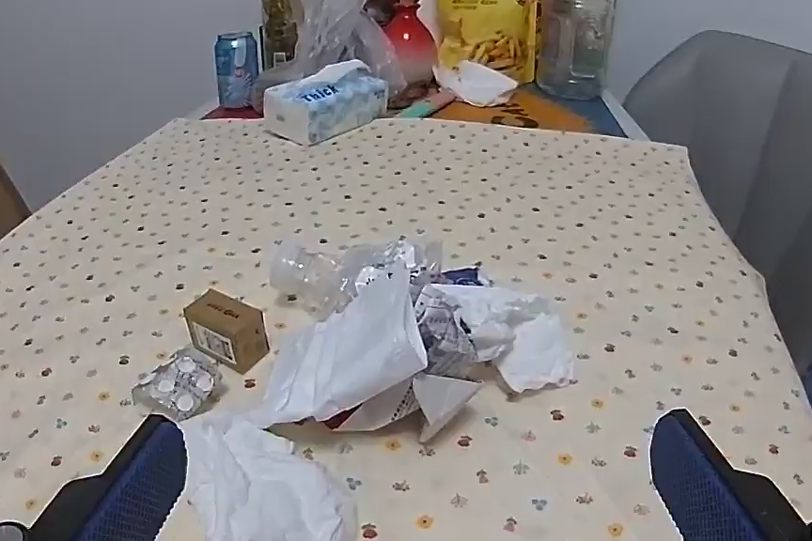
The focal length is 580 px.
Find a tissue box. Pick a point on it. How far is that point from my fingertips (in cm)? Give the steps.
Where the fingertips would meet: pixel (413, 406), depth ≈ 13.1 cm
Tissue box: pixel (313, 110), depth ≈ 65.5 cm
Ahead = object depth - fingertip depth = 65.5 - 13.1 = 52.4 cm
Right of the fingertips ≈ -11.8 cm
Down from the fingertips ≈ -20.5 cm
Total distance = √(ahead² + right² + down²) = √(52.4² + (-11.8)² + (-20.5)²) = 57.5 cm
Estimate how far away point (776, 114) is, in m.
0.790
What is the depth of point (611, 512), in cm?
24.9
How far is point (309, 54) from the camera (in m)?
0.799
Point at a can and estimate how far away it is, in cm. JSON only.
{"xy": [235, 51], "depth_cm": 78.7}
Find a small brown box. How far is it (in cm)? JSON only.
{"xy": [225, 326], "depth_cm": 32.4}
